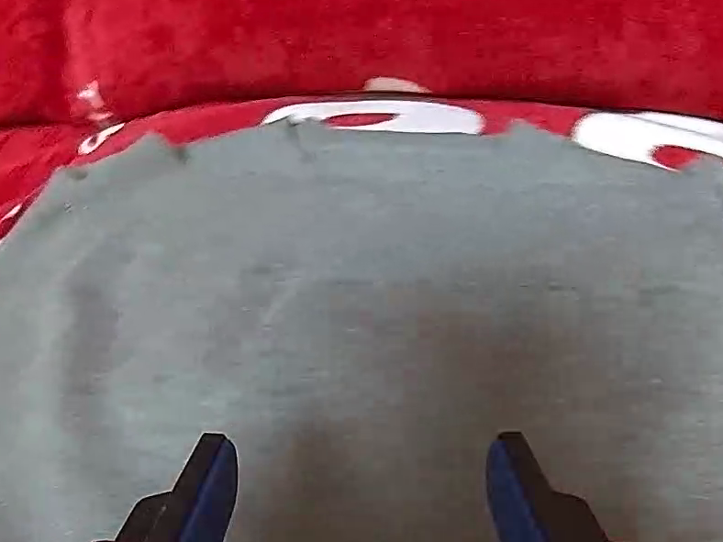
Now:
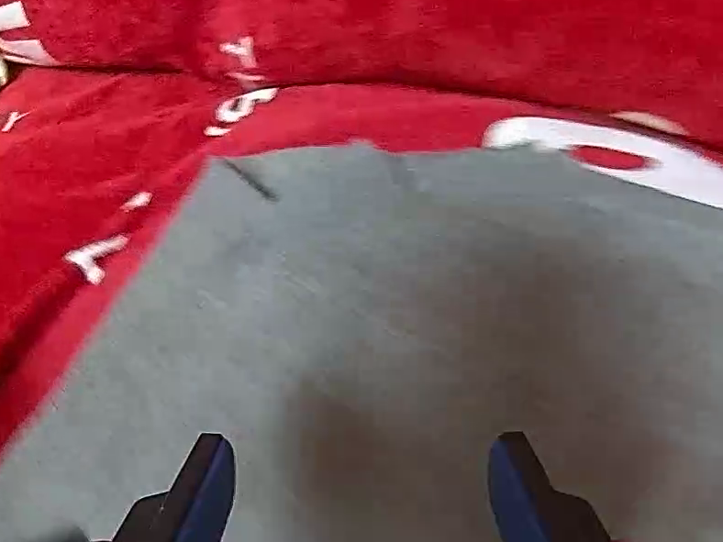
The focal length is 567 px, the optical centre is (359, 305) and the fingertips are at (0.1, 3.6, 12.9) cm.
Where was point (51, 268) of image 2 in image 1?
out of view
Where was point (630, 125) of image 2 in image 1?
[384, 94]
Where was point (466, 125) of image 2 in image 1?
[251, 116]
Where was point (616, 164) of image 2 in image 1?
[366, 122]
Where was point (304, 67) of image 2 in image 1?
[136, 99]
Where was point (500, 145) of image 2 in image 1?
[272, 121]
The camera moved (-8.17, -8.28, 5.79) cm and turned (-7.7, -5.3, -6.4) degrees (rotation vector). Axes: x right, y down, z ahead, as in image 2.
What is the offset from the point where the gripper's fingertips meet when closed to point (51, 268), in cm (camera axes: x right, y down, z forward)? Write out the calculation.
In image 1: out of view, so can't triangulate
Estimated depth ~ 29.9 cm
Right of the camera ~ -18.2 cm
Down from the camera ~ -2.2 cm
From the fingertips = (right, down, depth) - fingertips = (-18.2, -2.2, 29.9) - (0.1, 3.6, 12.9) = (-18.3, -5.8, 17.0) cm
Between the fingers? no
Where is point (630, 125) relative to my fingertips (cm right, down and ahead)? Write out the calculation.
In image 1: (384, 94)
Lens distortion: too large to triangulate
Estimated depth ~ 27.3 cm
Right of the camera ~ 14.8 cm
Down from the camera ~ -9.9 cm
From the fingertips = (right, down, depth) - fingertips = (14.8, -9.9, 27.3) - (0.1, 3.6, 12.9) = (14.7, -13.5, 14.4) cm
Between the fingers? no
